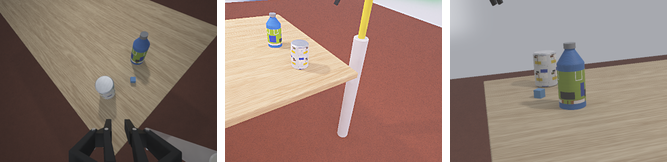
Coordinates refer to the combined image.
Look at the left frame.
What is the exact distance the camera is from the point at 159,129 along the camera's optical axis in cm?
110.1

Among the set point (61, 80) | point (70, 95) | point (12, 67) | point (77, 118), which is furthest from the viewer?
point (12, 67)

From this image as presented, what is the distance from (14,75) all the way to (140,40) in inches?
88.08

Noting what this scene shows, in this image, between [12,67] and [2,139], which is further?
[12,67]

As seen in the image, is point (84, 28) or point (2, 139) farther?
point (2, 139)

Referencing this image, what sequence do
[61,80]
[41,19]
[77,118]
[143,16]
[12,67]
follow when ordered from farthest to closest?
[12,67] → [77,118] → [41,19] → [143,16] → [61,80]

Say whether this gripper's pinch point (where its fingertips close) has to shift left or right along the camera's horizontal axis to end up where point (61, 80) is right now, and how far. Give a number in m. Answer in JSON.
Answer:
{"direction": "left", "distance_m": 0.269}

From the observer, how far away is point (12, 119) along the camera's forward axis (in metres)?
1.35

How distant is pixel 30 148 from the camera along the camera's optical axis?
1179mm

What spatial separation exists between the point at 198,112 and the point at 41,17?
1912 millimetres

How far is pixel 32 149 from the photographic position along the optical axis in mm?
1171

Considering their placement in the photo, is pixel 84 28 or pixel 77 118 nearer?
pixel 84 28

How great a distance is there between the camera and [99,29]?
61.3 centimetres

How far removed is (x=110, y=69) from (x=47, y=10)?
0.79 m

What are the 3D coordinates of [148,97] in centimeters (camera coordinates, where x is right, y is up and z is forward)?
(18.0, -7.2, 41.3)

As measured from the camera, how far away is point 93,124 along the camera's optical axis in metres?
0.40

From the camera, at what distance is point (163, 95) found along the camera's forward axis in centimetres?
40.7

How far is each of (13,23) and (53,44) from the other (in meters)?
0.49

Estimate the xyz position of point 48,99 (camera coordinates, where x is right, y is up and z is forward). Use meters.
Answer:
(-0.919, -0.289, 1.406)

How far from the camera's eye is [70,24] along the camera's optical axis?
0.67 metres

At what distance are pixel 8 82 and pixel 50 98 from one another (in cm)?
91.9

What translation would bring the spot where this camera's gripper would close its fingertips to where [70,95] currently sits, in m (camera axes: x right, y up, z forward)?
(-0.204, -0.005, 0.313)

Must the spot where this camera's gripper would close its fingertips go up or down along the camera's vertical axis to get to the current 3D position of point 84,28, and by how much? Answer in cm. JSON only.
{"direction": "up", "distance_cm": 43.7}

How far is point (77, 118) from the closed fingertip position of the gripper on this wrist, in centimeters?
127.1

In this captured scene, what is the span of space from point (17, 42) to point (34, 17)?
1.89 m

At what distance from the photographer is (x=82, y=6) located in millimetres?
733

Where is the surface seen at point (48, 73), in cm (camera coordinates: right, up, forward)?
(-34.2, 4.2, 52.4)
